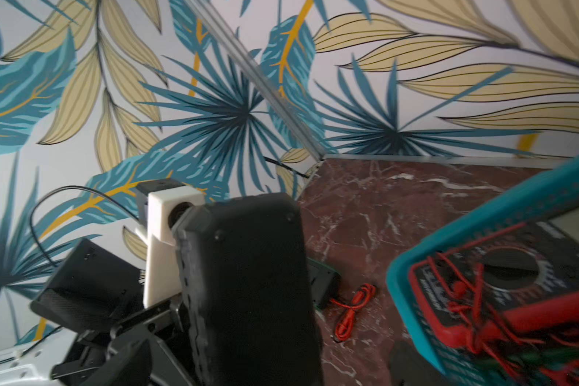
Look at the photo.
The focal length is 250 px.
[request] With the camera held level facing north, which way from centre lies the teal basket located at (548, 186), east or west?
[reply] East.
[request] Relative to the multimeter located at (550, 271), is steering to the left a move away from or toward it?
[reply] Away from.
